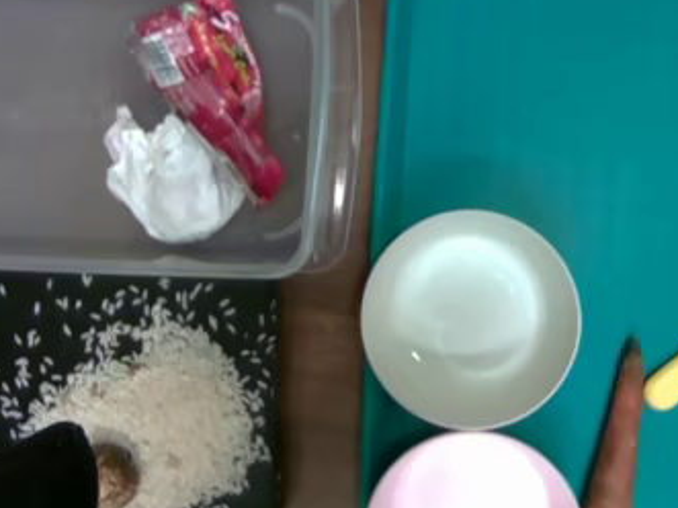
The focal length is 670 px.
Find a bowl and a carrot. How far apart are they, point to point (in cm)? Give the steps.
Bowl: at (468, 300), depth ~ 40.9 cm
Carrot: at (609, 498), depth ~ 38.3 cm
Difference in the image plane ~ 13.8 cm
Depth difference = 40.9 - 38.3 = 2.6 cm
Total distance = sqrt(difference in the image plane**2 + depth difference**2) = sqrt(13.8**2 + 2.6**2) = 14.0 cm
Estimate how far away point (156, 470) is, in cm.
41.4
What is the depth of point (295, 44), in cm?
41.9
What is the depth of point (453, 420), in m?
0.37
